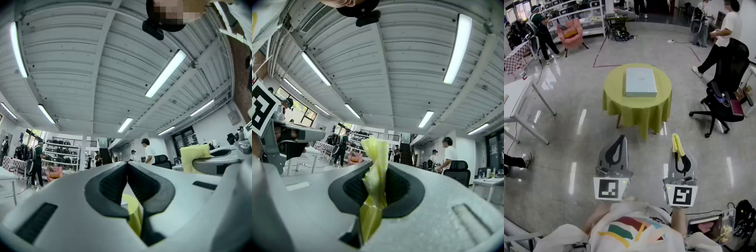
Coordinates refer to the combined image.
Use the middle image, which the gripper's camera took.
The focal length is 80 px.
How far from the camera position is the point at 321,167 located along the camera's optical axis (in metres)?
2.096

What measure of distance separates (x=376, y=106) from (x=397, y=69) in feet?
5.725

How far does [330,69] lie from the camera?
1.679 meters

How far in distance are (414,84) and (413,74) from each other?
31.0 centimetres

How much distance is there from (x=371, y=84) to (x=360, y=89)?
1.597 feet

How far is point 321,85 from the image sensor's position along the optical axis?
2.374m

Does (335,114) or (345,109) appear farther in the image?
(335,114)

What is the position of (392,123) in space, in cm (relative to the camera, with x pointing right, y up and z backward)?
(74.8, 11.8, -392.3)

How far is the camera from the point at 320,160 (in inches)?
105.48

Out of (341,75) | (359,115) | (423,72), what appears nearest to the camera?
(423,72)

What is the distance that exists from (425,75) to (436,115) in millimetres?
1805

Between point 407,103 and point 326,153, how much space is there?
526.7 centimetres

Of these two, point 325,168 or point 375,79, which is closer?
point 375,79

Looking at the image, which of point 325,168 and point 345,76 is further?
point 325,168

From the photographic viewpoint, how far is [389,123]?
435.2 centimetres

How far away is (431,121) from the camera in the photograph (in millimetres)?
2953

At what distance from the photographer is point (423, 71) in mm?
1282

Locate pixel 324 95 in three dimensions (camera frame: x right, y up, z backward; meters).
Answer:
(-2.538, 1.427, -3.018)

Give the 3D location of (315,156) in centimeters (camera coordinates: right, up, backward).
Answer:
(-119.9, -59.0, -116.6)

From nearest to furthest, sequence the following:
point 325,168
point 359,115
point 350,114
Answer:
point 325,168 → point 359,115 → point 350,114

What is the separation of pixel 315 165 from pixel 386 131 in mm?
3829

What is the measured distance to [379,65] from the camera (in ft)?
4.731

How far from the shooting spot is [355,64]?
150.6 centimetres
